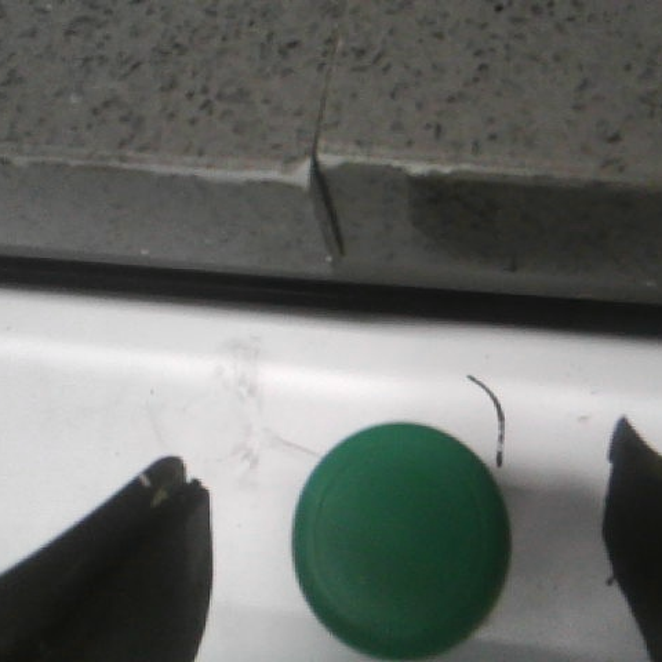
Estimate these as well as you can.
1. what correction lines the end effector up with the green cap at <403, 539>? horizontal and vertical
left: 0 mm / down: 7 mm
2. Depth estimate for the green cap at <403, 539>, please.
about 118 mm
